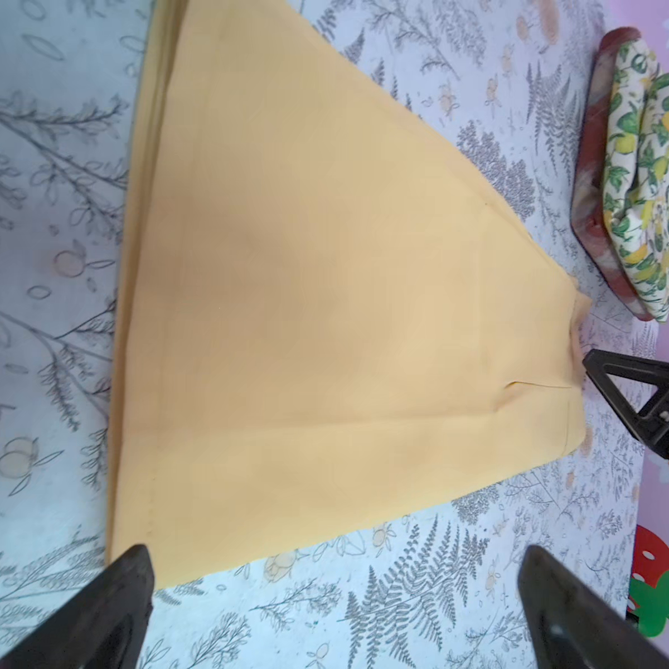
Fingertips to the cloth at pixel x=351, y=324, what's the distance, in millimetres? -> 135 mm
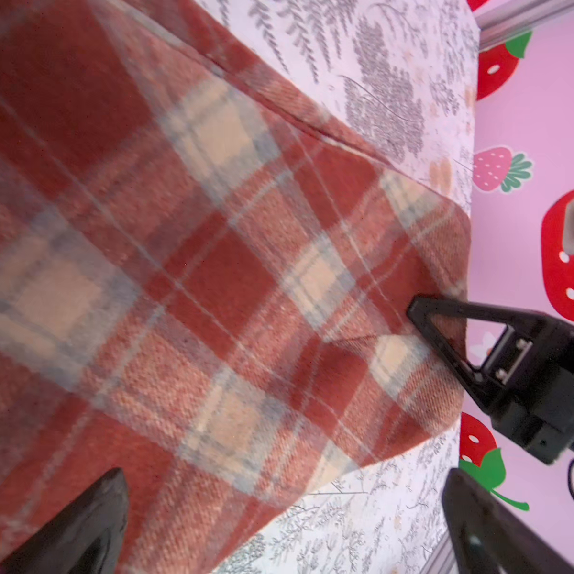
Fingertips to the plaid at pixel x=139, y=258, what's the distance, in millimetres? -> 96 mm
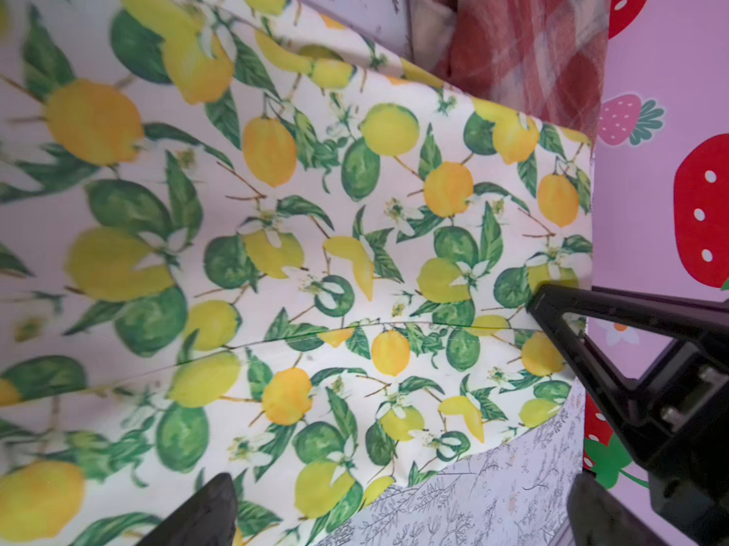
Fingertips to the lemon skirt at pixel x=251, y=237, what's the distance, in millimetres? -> 106 mm
